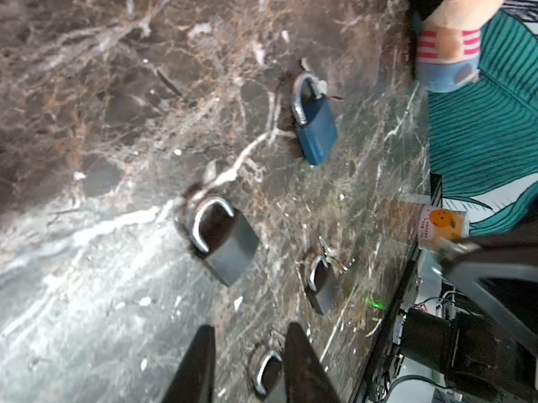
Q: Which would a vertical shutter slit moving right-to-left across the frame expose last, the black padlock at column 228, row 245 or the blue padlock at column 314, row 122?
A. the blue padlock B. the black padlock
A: B. the black padlock
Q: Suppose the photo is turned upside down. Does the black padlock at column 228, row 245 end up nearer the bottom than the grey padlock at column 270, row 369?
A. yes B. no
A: A. yes
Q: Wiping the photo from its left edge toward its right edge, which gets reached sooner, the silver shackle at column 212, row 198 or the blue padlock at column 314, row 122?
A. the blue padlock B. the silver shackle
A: B. the silver shackle
